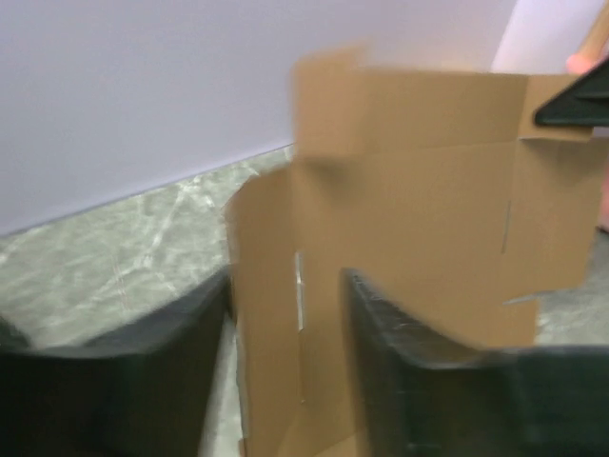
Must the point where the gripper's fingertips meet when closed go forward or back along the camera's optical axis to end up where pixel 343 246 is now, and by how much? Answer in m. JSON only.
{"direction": "forward", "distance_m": 0.122}

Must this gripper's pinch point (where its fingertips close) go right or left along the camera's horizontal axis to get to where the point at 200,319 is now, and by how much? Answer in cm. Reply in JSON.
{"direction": "left", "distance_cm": 2.1}

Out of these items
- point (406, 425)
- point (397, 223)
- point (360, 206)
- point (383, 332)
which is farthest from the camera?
point (397, 223)

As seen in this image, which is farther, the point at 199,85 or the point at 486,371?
the point at 199,85

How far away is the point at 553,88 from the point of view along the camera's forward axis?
32.7cm

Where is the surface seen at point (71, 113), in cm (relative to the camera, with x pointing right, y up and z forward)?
(-32.4, 16.4, 51.6)

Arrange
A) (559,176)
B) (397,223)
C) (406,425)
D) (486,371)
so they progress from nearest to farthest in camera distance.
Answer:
(486,371) < (406,425) < (397,223) < (559,176)

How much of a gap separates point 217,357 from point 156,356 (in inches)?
1.97

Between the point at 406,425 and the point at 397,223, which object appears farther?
the point at 397,223

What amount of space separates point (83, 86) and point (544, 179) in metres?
0.581

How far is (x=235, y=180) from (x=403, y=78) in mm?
438

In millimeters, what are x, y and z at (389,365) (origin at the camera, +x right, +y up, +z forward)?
(16, -25, 69)

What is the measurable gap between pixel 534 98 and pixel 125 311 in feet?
1.709

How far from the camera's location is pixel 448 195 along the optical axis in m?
0.324

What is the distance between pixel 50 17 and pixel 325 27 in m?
0.394

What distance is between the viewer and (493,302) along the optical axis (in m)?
0.403

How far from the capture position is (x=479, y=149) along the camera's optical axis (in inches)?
12.98

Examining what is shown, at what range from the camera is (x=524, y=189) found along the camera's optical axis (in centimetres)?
38.1

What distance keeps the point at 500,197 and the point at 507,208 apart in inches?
0.79

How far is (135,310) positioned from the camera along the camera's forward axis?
486 mm

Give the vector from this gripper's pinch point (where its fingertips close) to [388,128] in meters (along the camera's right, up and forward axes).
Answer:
(0.067, 0.091, 0.117)

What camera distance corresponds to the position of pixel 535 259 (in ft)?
1.371

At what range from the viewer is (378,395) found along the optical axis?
7.5cm

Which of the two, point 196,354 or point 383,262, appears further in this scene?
point 383,262

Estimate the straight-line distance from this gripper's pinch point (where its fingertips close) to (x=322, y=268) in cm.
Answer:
11.7

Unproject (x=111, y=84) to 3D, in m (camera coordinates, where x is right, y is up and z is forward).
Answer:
(-0.268, 0.205, 0.516)

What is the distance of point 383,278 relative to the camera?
0.303 metres
